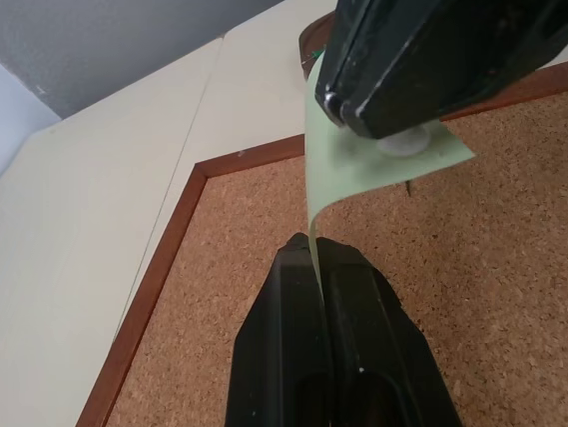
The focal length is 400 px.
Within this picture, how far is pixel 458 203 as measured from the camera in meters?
0.161

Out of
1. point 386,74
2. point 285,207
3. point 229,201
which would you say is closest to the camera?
point 386,74

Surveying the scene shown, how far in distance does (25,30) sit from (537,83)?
0.746m

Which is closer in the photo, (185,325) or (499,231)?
(499,231)

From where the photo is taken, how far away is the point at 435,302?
14.0 centimetres

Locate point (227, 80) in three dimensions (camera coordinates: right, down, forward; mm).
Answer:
(-58, -136, 401)

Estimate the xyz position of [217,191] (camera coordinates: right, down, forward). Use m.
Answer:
(-0.043, -0.014, 0.253)

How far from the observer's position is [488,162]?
0.167 metres

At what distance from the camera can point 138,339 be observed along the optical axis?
0.649ft

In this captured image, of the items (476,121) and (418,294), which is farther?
(476,121)

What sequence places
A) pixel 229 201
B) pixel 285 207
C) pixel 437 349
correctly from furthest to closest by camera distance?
pixel 229 201 > pixel 285 207 > pixel 437 349

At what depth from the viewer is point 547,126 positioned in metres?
0.164

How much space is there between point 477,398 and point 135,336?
15.9cm

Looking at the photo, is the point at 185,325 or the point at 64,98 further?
the point at 64,98

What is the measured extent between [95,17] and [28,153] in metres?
0.239

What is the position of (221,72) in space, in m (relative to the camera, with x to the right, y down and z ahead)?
(-0.068, -0.152, 0.424)

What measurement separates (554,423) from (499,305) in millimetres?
36

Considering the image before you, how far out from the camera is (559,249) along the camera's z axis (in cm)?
13.1

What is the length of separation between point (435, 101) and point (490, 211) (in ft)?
0.366

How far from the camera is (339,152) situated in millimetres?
79

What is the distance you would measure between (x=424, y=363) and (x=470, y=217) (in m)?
0.110

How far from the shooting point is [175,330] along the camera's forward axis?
192mm

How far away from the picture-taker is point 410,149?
70mm
